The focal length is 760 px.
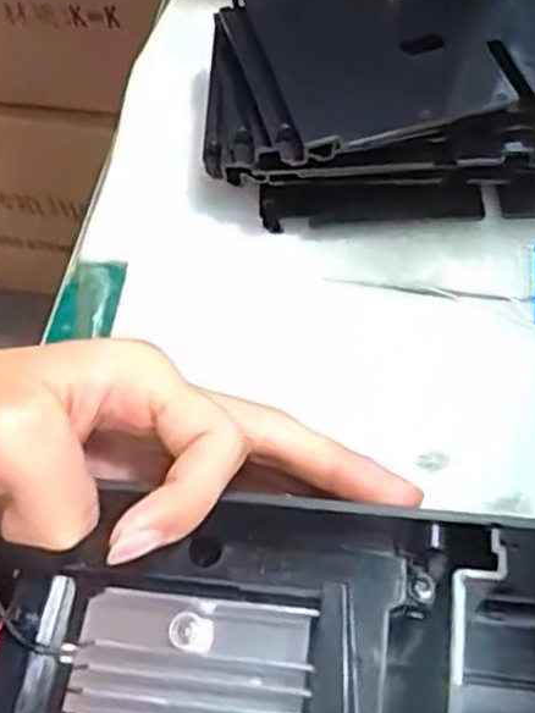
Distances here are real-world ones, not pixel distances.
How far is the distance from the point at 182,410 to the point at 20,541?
0.199ft

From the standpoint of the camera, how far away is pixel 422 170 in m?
0.387

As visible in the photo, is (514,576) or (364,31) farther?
(364,31)

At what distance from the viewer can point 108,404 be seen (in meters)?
0.229

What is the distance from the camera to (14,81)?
2.855 ft

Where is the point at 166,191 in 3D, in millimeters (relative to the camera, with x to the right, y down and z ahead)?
(-85, -139, 635)

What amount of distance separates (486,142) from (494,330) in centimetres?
9.9

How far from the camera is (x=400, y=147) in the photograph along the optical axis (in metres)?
0.374

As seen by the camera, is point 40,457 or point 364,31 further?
point 364,31

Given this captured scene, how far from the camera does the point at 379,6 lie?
385 millimetres

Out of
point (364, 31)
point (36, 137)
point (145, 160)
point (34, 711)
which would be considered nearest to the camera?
point (34, 711)

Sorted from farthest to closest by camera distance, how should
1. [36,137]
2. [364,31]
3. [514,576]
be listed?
[36,137] → [364,31] → [514,576]

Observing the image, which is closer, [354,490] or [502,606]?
[354,490]

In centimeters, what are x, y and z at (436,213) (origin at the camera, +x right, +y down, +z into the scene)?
(9.3, -7.9, 40.9)

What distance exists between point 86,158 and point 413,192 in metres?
0.636

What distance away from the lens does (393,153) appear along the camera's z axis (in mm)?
377

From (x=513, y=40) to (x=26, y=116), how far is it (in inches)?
27.15

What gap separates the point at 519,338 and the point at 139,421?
9.25 inches

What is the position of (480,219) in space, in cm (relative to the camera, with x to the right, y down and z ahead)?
(11.6, -7.5, 40.3)

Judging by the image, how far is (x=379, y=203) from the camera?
1.335 ft

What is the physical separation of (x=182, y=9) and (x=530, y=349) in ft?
1.164

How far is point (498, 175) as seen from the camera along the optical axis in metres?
0.387

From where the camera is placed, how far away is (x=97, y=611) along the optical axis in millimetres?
246
